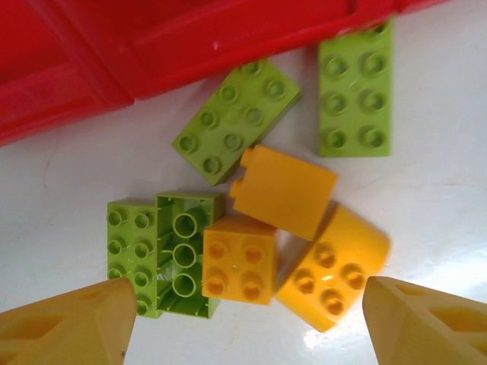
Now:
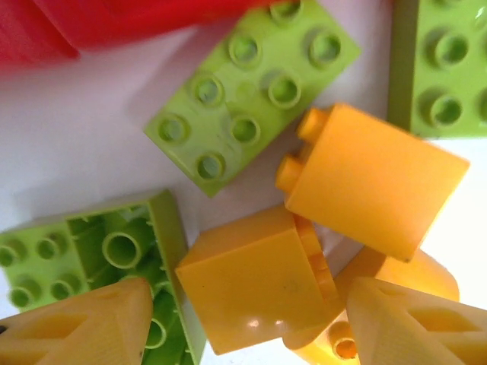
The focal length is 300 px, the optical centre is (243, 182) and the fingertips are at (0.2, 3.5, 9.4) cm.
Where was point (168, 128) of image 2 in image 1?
[185, 142]
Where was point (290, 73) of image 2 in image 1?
[256, 104]
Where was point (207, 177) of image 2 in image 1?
[209, 171]
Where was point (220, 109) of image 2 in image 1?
[216, 129]
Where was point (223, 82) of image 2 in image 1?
[217, 112]
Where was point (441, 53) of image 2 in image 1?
[332, 106]
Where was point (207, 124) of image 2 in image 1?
[209, 138]
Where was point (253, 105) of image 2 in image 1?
[235, 125]
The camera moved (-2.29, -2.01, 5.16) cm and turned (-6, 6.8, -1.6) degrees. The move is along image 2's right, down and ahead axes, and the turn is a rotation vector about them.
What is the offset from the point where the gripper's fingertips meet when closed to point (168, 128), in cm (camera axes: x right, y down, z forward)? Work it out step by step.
In image 1: (185, 142)
Lens distortion: small
With the camera's turn undone = (185, 142) rotated by (6, -6.8, 1.6) degrees = (147, 105)
Disparity in y = 105 − 128 = -23 px
Pixels from centre = 105 − 182 = -77 px
Depth = (focal length × move down − pixels from centre × move ahead) ÷ disparity = (300 × (-2.01) − (-77) × 5.16) ÷ (-23) = (-603 − (-397.32)) ÷ (-23) = -205.68 ÷ (-23) = 8.9 cm
Right of the camera = (x − centre x) × depth ÷ focal length = (168 − 243) × 8.9 ÷ 300 = -2.2 cm
Down from the camera = (y − centre y) × depth ÷ focal length = (128 − 182) × 8.9 ÷ 300 = -1.6 cm
From the fingertips = (right, down, depth) − fingertips = (-2.2, -1.6, 8.9) − (0.2, 3.5, 9.4) = (-2.4, -5.1, -0.5) cm
Between the fingers? no
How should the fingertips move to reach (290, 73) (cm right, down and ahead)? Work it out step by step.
In image 1: (256, 104)
Lens distortion: small
With the camera's turn undone = (256, 104) rotated by (6, -6.8, 1.6) degrees = (223, 69)
Disparity in x = 223 − 290 = -67 px
Pixels from centre = 223 − 243 = -20 px
Depth = (focal length × move right − pixels from centre × move ahead) ÷ disparity = (300 × (-2.29) − (-20) × 5.16) ÷ (-67) = (-687 − (-103.2)) ÷ (-67) = -583.8 ÷ (-67) = 8.7 cm
Right of the camera = (x − centre x) × depth ÷ focal length = (290 − 243) × 8.7 ÷ 300 = 1.4 cm
Down from the camera = (y − centre y) × depth ÷ focal length = (73 − 182) × 8.7 ÷ 300 = -3.2 cm
From the fingertips = (right, down, depth) − fingertips = (1.4, -3.2, 8.7) − (0.2, 3.5, 9.4) = (1.2, -6.7, -0.7) cm
Between the fingers? no
